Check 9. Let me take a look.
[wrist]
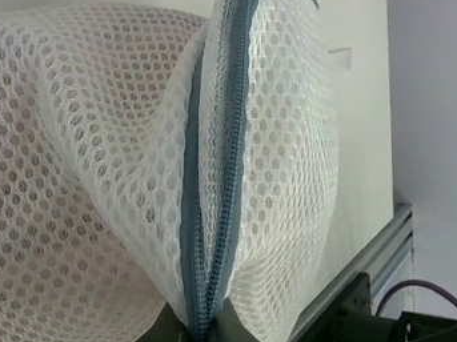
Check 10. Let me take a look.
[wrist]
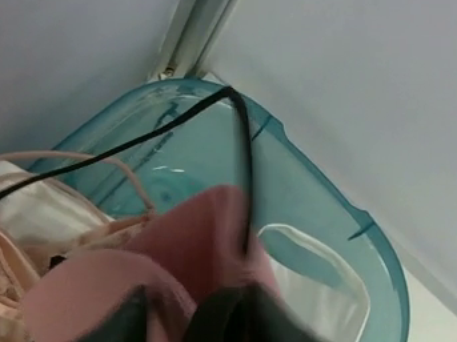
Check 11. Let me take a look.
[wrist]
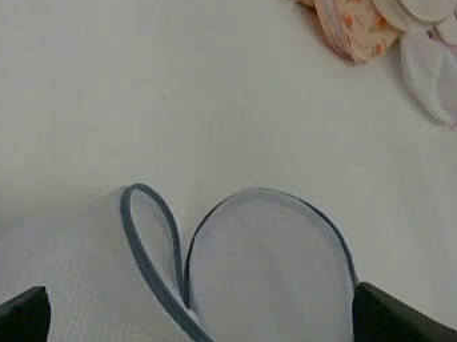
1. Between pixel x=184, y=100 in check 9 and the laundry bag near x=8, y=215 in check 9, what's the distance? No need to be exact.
Best guess: 6 cm.
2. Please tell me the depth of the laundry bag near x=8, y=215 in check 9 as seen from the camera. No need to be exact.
Roughly 14 cm.
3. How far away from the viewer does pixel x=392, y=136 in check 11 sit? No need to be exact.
The camera is 72 cm from pixel x=392, y=136 in check 11.
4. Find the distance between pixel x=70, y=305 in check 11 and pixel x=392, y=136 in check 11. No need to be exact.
Straight line: 56 cm.
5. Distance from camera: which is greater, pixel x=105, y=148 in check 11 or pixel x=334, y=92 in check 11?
Pixel x=334, y=92 in check 11 is farther.
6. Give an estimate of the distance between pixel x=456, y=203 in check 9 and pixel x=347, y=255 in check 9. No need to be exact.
Around 25 cm, point to point.
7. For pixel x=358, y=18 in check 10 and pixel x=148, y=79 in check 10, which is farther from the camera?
Pixel x=148, y=79 in check 10 lies farther out.
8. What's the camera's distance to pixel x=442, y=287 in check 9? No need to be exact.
Roughly 78 cm from the viewpoint.
